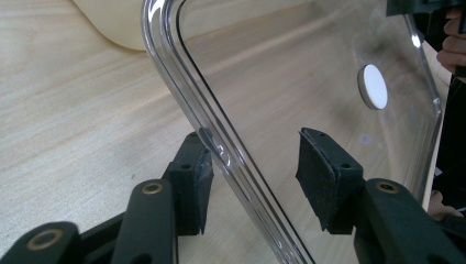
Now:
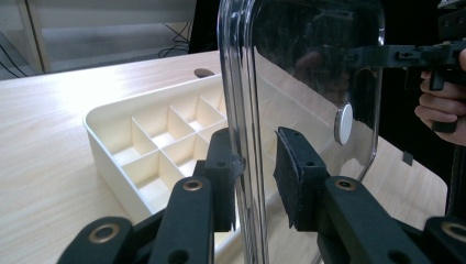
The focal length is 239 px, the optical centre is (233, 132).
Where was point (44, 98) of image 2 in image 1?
out of view
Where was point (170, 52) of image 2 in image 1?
out of view
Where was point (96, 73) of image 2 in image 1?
out of view
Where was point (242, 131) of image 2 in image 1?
moved
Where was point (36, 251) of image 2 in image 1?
out of view
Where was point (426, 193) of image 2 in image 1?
[434, 68]
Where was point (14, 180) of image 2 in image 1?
out of view
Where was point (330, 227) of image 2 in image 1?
on the gripper
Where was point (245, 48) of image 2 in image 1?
moved
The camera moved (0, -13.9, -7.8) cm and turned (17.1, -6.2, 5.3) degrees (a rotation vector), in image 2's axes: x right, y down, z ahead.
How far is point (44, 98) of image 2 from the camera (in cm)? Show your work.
Match in image 1: out of view, so can't triangulate
Estimated depth ≈ 34.5 cm
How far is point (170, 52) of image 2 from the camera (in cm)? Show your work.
Match in image 1: out of view, so can't triangulate
Estimated depth ≈ 187.6 cm
